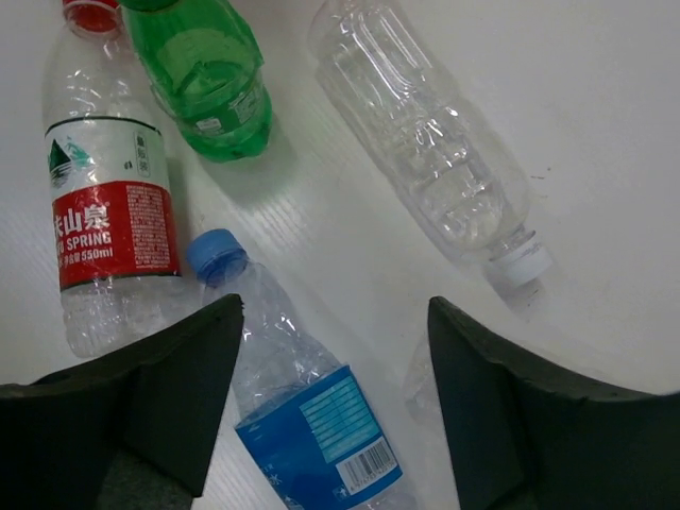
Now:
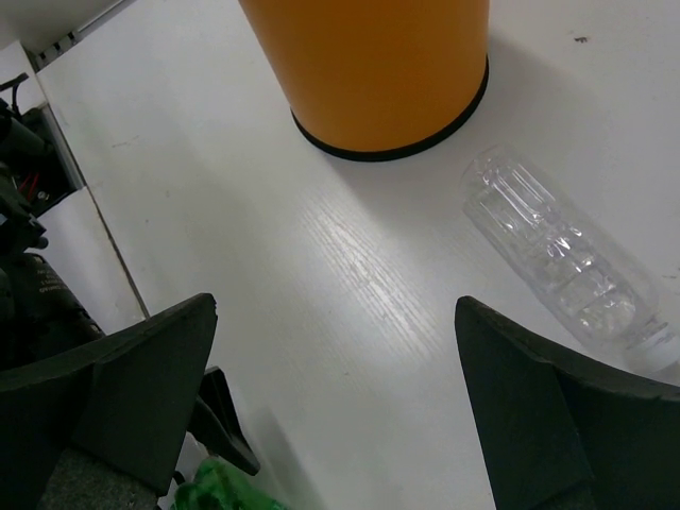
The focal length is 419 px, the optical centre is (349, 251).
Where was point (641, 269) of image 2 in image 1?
[513, 167]
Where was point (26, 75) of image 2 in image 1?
out of view
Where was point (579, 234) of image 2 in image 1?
[455, 115]
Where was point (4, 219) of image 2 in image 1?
moved
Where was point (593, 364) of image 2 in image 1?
on the gripper
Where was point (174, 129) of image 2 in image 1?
out of view
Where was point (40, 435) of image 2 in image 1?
on the gripper
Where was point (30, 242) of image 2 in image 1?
moved
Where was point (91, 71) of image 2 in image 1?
out of view
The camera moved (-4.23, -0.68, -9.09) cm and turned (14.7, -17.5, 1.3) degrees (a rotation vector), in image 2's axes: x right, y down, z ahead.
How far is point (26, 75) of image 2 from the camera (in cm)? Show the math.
Same point in image 1: out of view, so can't triangulate
Estimated depth ≈ 65.4 cm
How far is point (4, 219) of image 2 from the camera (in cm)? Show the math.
Same point in image 1: it moved, so can't triangulate
Estimated depth ≈ 25.6 cm
